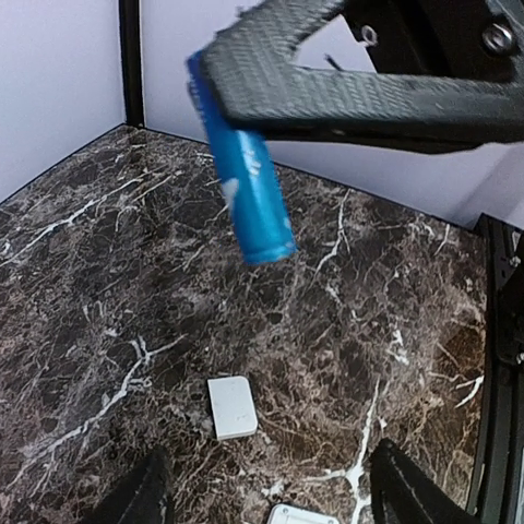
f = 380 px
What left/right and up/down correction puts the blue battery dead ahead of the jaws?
0.6 centimeters left, 7.6 centimeters up.

